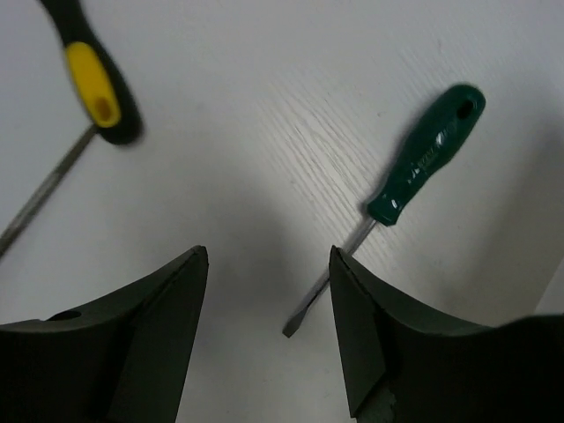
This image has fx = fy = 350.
**Question:** Find the distance between the point at (83, 177) and the camera. Answer in centimeters. No need to be exact. Number only.
**Answer:** 23

**Question:** Verify: the point at (456, 20) has smaller depth from the camera than the point at (93, 387). Write 1 for yes and 0 for no.
**Answer:** 0

**Question:** Quick one: depth of the point at (352, 84)? Answer in centimeters. No need to be exact. Number only.
**Answer:** 23

**Question:** how far away is the point at (352, 84) from the point at (456, 20)
Answer in centimeters. No need to be exact. Number only.
**Answer:** 8

**Question:** Is distance camera to the point at (365, 137) smaller than 10cm? Write 1 for yes and 0 for no.
**Answer:** 0

**Question:** need distance the point at (93, 387) to the point at (365, 137)
Answer in centimeters. No need to be exact. Number only.
**Answer:** 21

